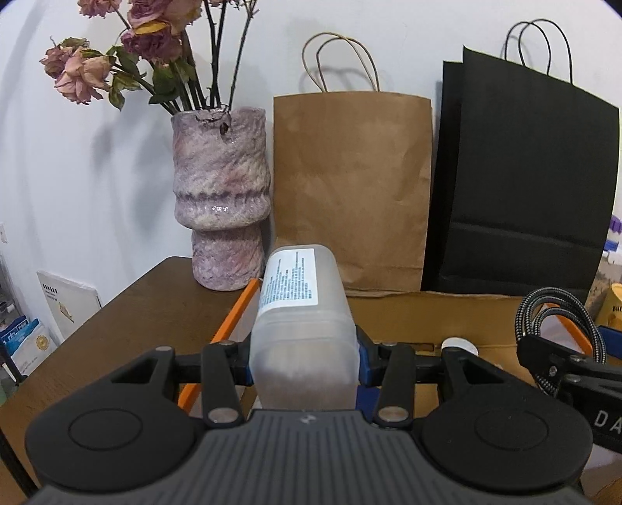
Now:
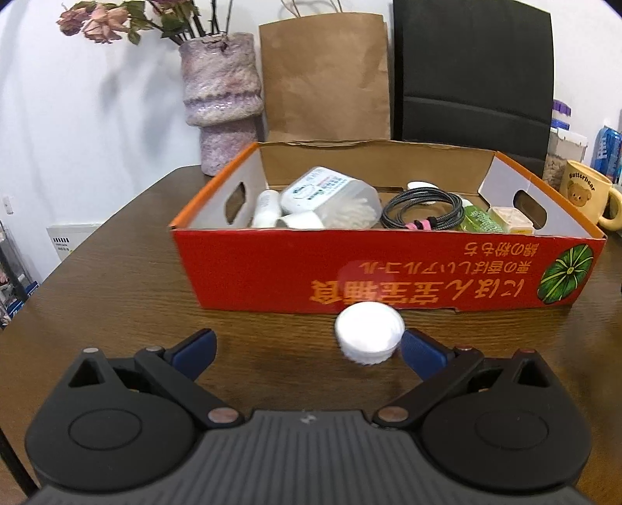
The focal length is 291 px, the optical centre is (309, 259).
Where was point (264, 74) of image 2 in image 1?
[275, 163]
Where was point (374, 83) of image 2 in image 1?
[412, 195]
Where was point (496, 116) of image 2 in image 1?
[550, 246]
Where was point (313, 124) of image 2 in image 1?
[331, 240]
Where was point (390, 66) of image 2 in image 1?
[432, 169]
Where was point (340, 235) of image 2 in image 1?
out of view
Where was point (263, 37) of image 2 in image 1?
[277, 115]
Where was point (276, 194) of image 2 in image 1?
hidden
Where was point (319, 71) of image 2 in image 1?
[345, 172]
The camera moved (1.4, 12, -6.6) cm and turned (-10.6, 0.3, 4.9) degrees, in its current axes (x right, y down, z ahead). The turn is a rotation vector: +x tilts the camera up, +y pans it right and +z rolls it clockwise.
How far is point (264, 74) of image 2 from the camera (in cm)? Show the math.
Same point in image 1: (275, 163)
Lens distortion: too large to triangulate
Depth: about 41.1 cm
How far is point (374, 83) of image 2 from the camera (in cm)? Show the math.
Same point in image 1: (412, 195)
Lens distortion: too large to triangulate
Depth: about 37.6 cm
